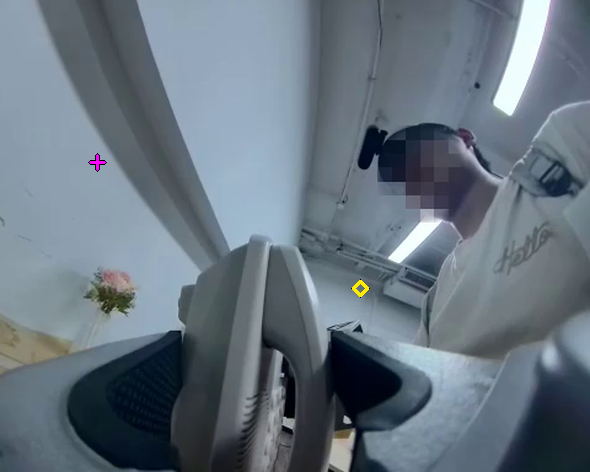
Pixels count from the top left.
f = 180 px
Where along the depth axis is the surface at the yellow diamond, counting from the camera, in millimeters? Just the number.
3529
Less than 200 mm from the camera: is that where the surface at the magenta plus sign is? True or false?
False.
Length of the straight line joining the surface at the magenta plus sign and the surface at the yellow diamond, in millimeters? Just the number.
3891
